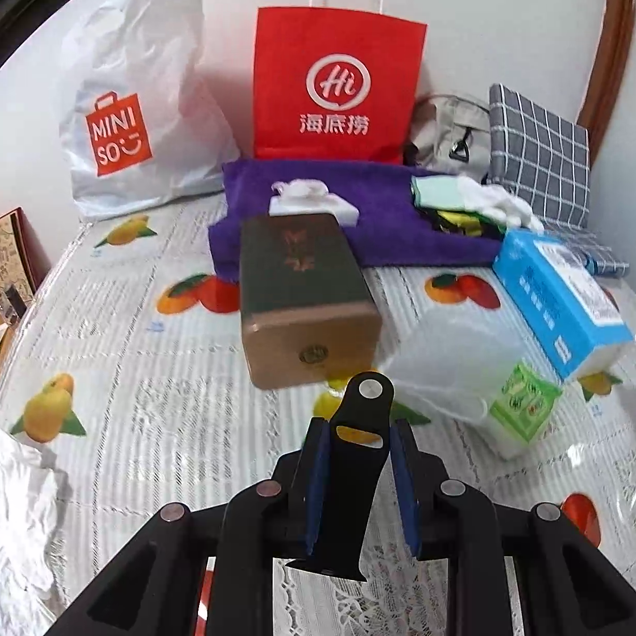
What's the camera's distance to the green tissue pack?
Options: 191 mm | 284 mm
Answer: 191 mm
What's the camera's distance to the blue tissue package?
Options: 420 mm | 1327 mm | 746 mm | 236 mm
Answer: 236 mm
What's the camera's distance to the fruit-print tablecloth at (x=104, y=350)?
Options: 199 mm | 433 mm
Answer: 199 mm
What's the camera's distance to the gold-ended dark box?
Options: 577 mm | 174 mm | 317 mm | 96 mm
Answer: 174 mm
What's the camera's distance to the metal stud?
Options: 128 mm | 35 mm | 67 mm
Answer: 128 mm
